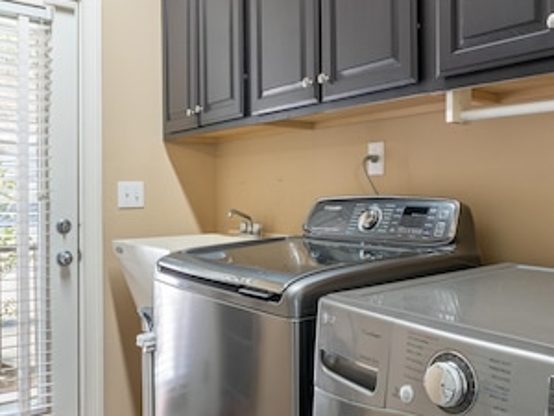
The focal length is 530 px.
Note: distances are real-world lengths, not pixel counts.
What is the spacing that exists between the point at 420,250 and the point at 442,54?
0.53 metres

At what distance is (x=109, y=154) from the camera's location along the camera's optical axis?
254 centimetres

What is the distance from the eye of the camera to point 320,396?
102cm

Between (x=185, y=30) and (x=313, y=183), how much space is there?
0.92 meters

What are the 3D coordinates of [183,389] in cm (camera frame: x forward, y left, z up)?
(147, 25, -49)

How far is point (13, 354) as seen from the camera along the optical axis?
90.2 inches

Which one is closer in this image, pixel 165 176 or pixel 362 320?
pixel 362 320

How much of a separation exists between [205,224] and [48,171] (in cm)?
83

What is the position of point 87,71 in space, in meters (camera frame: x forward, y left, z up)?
(2.44, 0.85, 0.63)

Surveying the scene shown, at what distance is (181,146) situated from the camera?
2759 millimetres

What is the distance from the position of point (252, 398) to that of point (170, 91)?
173cm

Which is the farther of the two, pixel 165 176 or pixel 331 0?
pixel 165 176

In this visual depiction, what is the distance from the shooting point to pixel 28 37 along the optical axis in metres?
2.29

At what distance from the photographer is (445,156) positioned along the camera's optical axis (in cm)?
168

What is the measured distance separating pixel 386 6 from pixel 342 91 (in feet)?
0.92

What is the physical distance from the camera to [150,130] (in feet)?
8.71

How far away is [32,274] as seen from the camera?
2.33 metres

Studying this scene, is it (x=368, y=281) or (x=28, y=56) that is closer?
(x=368, y=281)

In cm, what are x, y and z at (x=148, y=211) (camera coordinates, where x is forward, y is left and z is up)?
(266, 62, -1)

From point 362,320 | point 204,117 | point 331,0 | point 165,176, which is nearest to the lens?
point 362,320

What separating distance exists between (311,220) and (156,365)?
2.33 feet

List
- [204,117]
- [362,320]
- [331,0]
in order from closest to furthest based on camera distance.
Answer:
[362,320]
[331,0]
[204,117]

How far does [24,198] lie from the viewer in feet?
7.54
